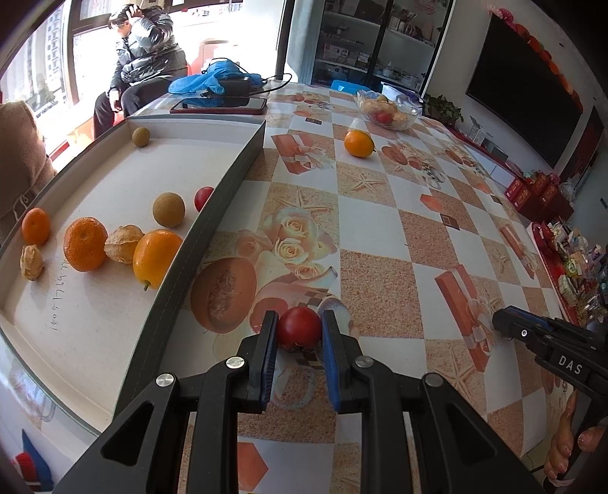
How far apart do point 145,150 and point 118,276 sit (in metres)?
0.181

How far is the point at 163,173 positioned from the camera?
7.64 inches

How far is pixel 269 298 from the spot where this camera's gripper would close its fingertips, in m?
0.023

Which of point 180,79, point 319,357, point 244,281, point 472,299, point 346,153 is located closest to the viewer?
point 319,357

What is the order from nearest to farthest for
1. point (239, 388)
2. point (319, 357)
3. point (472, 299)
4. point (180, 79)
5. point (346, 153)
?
point (239, 388), point (319, 357), point (472, 299), point (346, 153), point (180, 79)

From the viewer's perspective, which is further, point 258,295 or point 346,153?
point 346,153

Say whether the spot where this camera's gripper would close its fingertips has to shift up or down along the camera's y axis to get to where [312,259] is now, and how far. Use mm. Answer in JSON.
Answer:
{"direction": "up", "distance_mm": 35}

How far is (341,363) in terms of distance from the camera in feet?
0.261

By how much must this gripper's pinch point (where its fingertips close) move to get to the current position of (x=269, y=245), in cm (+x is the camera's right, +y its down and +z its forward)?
(-2.0, -4.5, 3.3)

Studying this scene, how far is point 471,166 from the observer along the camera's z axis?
0.358 metres

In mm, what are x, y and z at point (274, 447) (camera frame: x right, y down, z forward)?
(-12, 95, 90)

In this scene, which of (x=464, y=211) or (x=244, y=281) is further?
(x=464, y=211)

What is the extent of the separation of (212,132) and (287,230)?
166 mm

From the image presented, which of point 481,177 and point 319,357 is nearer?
point 319,357

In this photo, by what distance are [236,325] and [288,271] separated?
49mm

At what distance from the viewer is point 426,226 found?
8.26 inches

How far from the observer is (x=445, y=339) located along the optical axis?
5.51 inches

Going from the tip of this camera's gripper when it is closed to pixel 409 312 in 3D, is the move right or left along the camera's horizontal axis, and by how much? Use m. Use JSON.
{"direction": "right", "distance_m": 0.078}

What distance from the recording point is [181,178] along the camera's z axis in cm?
19.2

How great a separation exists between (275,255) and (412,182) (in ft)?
0.677

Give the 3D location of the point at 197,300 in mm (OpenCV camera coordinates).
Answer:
(-62, 25, 132)

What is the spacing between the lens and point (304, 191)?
0.672 ft

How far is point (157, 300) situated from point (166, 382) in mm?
43

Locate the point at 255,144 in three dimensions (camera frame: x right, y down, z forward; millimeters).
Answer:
(-41, -112, 206)

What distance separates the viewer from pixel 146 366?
8.7cm

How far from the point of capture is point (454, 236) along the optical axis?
21.0cm

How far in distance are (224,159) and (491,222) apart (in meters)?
0.364
